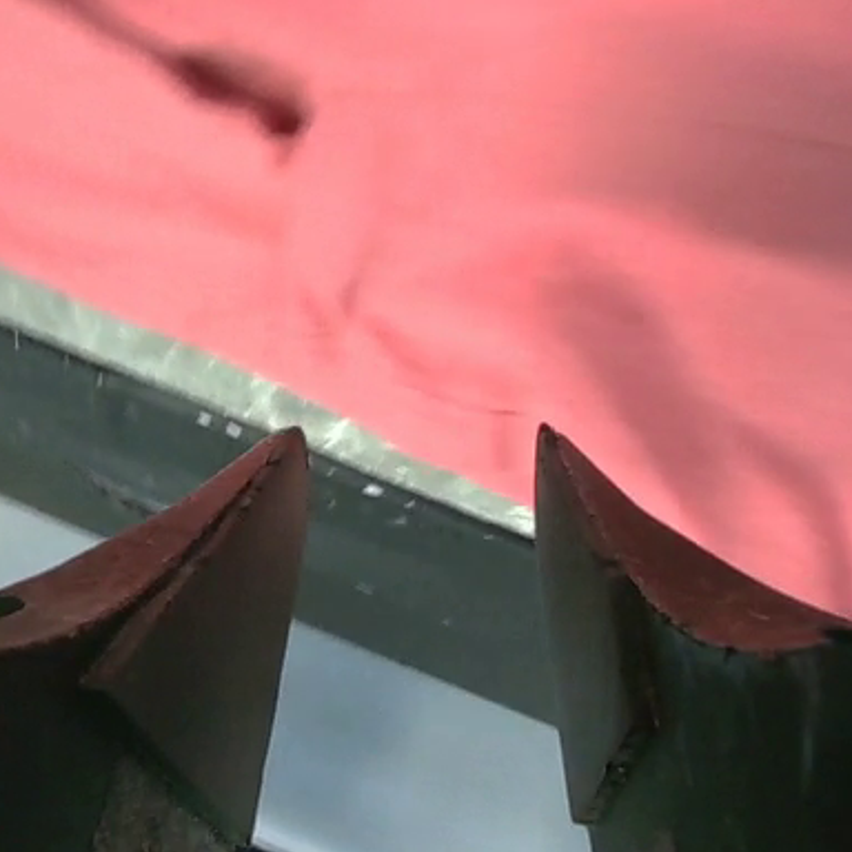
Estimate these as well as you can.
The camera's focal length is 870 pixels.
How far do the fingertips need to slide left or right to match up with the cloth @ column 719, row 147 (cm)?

6 cm right

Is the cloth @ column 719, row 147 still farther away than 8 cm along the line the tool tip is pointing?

nope

